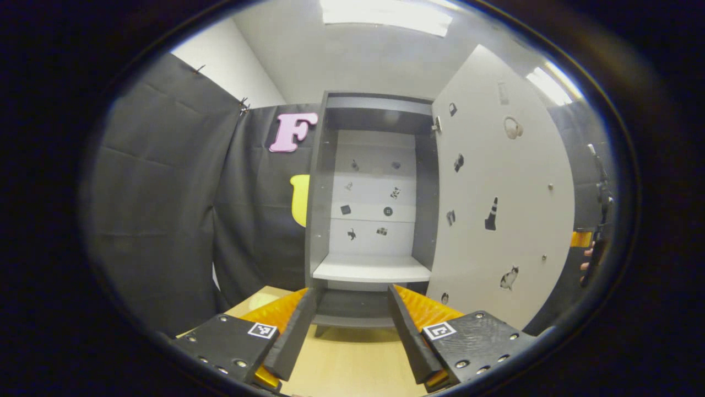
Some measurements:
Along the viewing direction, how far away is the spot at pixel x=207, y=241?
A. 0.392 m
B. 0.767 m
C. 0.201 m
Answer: B
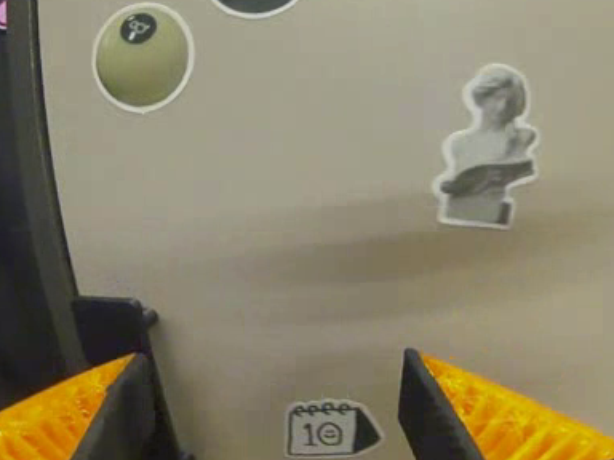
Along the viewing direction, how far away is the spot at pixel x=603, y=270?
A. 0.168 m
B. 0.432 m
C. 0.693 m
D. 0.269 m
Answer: A
